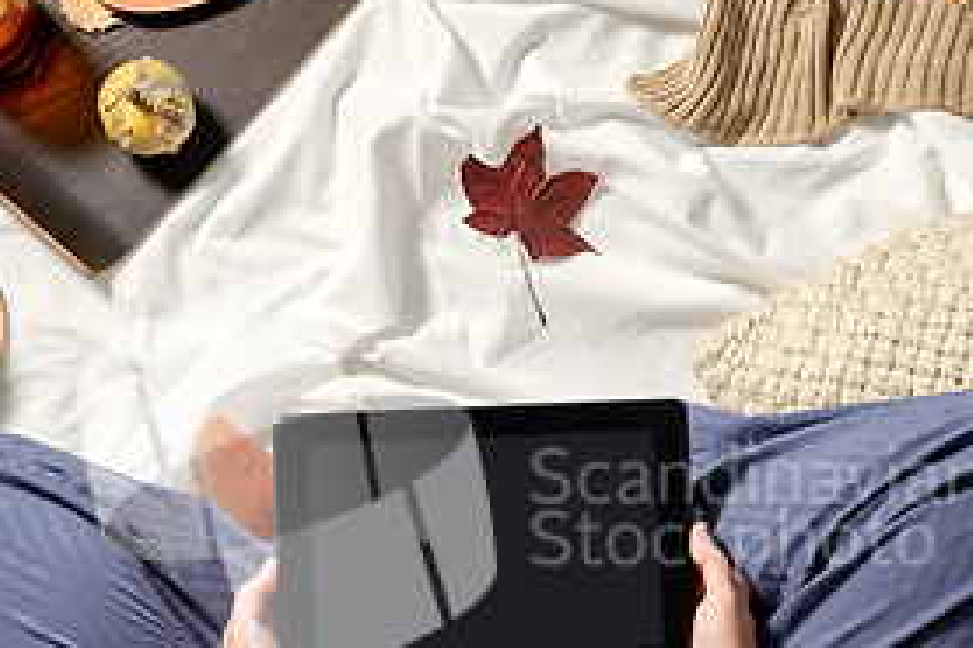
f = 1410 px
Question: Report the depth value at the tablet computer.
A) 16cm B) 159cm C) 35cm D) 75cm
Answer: D) 75cm

